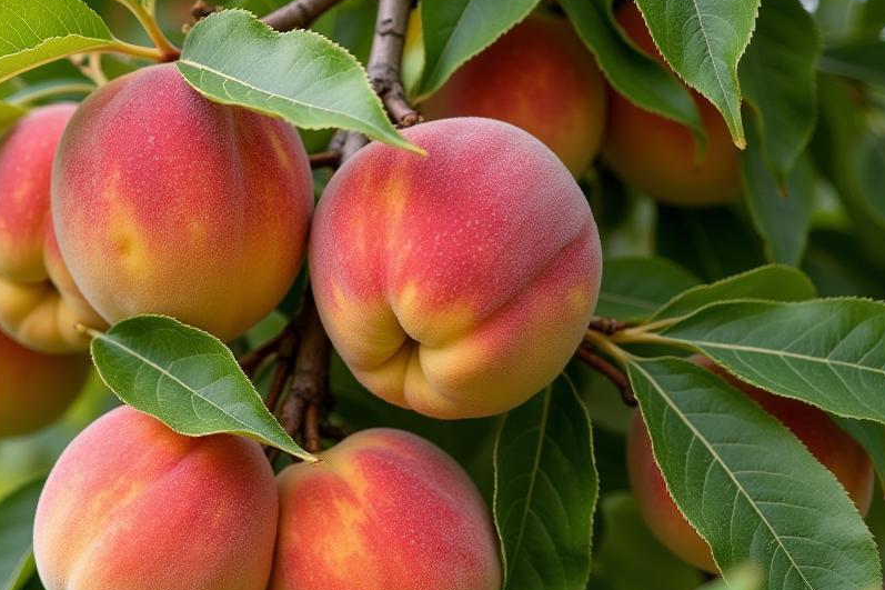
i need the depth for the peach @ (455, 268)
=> about 48.4 cm
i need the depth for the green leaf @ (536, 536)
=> about 53.4 cm
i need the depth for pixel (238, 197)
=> about 50.5 cm
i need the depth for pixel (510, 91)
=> about 58.2 cm
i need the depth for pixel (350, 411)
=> about 64.1 cm
